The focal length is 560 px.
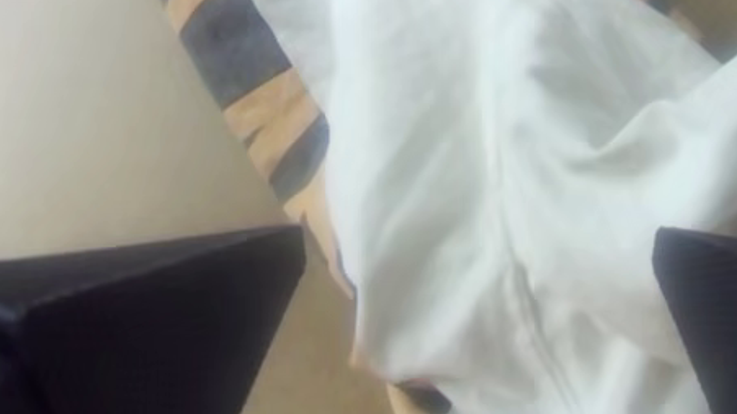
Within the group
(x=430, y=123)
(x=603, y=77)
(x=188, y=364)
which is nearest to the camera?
(x=188, y=364)

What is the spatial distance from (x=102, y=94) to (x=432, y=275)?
0.196 metres

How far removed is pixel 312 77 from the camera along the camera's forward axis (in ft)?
0.726

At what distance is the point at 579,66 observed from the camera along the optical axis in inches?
5.57

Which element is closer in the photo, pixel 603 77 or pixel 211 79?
pixel 603 77

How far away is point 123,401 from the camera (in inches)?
2.40

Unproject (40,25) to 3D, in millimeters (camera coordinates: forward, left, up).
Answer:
(270, 193, 90)

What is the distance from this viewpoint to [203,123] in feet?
0.811

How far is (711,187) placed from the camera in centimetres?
9.8

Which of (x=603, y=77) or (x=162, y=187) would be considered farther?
(x=162, y=187)

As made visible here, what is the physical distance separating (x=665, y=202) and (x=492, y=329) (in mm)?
61

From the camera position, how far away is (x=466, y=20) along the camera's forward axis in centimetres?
18.1

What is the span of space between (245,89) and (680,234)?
19.0 cm

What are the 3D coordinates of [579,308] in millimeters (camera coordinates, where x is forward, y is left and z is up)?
(133, -51, -27)

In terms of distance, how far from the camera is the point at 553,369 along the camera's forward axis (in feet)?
0.462

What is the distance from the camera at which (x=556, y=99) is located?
13.7 centimetres

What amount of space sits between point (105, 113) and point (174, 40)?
5.2cm

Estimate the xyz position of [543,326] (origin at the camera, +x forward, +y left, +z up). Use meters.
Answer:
(0.142, -0.045, -0.033)

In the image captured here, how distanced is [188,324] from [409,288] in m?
0.098

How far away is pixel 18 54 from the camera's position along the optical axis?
27.3cm

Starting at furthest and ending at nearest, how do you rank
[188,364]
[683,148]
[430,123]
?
[430,123] → [683,148] → [188,364]

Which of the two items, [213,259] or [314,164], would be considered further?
[314,164]

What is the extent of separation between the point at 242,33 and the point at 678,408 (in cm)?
21.6
